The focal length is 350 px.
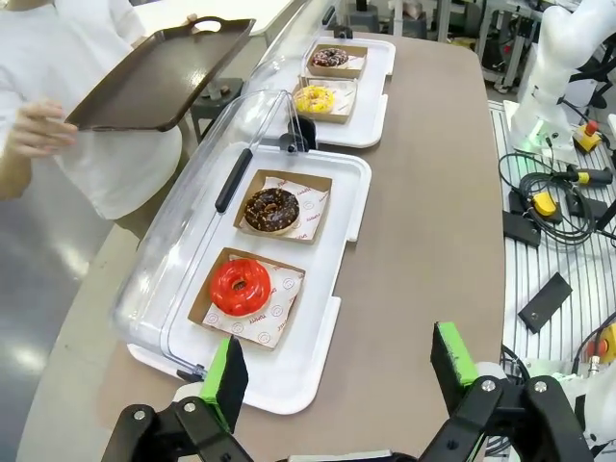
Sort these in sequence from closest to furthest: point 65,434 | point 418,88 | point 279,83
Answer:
point 279,83
point 418,88
point 65,434

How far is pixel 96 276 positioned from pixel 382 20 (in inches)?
106.14

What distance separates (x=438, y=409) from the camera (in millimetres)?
418

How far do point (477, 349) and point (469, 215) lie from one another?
9.54 inches

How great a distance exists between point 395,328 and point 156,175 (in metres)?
0.642

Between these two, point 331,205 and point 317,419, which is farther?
point 331,205

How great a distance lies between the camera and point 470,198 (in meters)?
0.595

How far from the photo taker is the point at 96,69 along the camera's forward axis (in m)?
0.550

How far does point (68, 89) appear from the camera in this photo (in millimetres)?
506

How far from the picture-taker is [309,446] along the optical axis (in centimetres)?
41.0

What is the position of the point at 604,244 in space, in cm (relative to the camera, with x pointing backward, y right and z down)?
(-65.6, 76.5, 2.4)

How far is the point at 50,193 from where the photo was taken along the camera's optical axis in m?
2.029

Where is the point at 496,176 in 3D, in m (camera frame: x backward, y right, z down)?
(-0.618, 0.378, -0.118)

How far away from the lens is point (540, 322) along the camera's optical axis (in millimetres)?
577

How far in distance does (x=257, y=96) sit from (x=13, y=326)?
2084 millimetres

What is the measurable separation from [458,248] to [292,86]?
396 mm

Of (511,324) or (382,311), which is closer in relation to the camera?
(382,311)

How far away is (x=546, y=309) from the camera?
1.935ft

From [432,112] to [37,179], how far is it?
9.190ft

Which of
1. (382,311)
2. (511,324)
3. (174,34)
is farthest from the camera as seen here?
(174,34)

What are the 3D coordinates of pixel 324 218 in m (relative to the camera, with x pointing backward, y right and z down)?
(-0.590, 0.031, -0.030)

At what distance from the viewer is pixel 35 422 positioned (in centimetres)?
117.1

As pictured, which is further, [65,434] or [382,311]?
[65,434]
